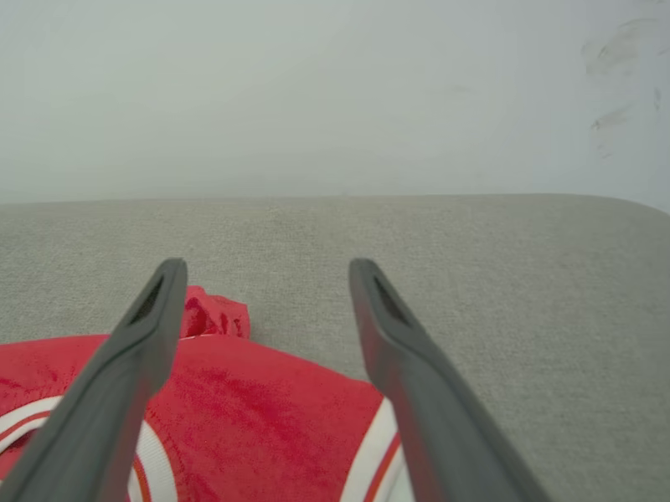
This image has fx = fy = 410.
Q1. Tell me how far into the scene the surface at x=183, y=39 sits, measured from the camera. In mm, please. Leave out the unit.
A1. 520

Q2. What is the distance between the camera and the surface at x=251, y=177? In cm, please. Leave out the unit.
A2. 63.8

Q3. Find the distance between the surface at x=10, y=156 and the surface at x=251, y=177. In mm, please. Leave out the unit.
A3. 420

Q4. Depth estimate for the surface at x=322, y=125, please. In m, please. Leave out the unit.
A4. 0.596

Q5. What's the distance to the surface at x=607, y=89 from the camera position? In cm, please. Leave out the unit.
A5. 58.4

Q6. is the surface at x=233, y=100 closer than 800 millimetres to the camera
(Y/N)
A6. Y.

